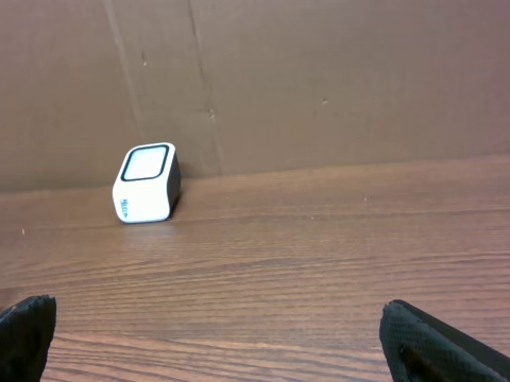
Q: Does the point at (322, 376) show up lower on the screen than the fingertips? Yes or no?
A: Yes
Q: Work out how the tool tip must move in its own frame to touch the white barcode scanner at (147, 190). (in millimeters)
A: Left 109mm, then down 145mm, then forward 397mm
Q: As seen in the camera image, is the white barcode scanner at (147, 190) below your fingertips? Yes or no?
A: No
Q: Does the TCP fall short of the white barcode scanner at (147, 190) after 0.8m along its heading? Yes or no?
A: No
